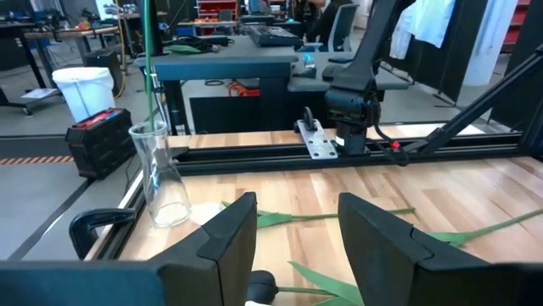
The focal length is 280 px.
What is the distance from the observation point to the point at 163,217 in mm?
385

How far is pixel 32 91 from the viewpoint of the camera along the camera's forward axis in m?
3.454

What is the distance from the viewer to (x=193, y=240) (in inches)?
2.63

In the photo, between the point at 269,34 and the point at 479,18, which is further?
the point at 479,18

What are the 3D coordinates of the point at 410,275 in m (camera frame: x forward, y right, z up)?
(0.060, 0.030, -0.026)

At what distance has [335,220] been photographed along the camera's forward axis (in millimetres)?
394

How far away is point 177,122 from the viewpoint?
7.103 feet

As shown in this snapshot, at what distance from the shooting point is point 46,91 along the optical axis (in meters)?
3.451

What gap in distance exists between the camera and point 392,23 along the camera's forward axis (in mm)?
477

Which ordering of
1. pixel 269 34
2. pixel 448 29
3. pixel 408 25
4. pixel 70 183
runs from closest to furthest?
pixel 269 34 → pixel 70 183 → pixel 448 29 → pixel 408 25

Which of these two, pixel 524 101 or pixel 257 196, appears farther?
pixel 524 101

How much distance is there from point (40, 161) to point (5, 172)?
219mm

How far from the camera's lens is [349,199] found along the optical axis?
0.319 feet

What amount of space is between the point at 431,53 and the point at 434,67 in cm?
20.1

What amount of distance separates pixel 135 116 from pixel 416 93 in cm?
352.4

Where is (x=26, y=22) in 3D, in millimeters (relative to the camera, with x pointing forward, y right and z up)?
(3137, -2845, 1529)

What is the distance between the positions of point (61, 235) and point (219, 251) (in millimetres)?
1946
